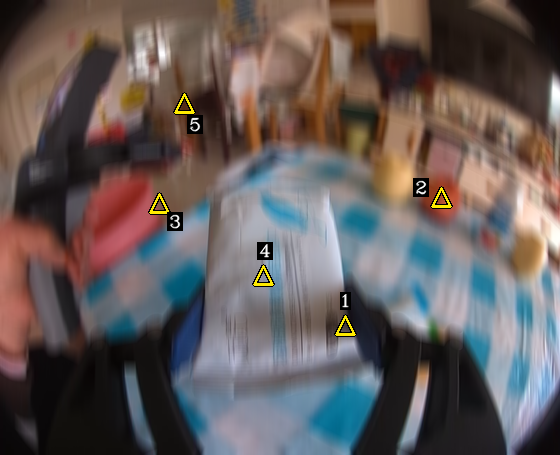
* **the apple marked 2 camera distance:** 26.0 cm
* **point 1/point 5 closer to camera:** Point 1
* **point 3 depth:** 124.7 cm
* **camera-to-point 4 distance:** 10.9 cm
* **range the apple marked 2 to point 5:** 215.6 cm
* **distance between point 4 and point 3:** 138.3 cm
